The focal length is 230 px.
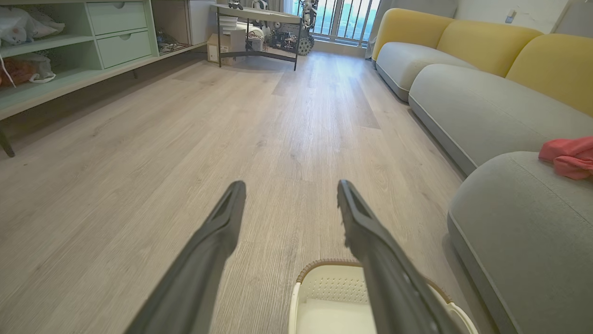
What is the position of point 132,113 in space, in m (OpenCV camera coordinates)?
(-0.859, -0.280, 1.183)

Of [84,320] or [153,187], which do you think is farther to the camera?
[153,187]

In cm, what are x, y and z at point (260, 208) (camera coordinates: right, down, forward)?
(-11.9, 13.4, 76.4)

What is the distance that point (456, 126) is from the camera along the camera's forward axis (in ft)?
3.572

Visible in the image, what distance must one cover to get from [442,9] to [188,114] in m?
3.307

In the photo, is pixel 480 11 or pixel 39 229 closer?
pixel 39 229

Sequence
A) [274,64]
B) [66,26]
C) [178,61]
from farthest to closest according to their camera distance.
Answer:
[274,64], [178,61], [66,26]

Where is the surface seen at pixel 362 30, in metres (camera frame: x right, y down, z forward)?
(0.987, -2.050, 3.355)

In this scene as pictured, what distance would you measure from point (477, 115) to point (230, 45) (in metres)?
1.922

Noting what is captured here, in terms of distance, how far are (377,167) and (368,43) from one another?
2909 millimetres

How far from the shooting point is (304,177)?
91.9 cm

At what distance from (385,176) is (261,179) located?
531 millimetres

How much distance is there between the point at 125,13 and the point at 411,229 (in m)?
1.655

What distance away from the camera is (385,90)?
2.077m

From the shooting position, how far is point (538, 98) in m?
1.001

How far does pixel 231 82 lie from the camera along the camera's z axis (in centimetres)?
174.2

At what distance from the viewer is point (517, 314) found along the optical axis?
42.6 cm

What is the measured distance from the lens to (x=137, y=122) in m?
1.119

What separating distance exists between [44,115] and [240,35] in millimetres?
1582

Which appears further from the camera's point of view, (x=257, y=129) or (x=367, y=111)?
(x=367, y=111)

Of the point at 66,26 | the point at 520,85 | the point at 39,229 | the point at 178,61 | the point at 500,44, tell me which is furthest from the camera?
the point at 178,61

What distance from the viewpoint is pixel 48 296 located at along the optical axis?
48.4 cm

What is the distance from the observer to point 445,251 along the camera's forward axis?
27.79 inches
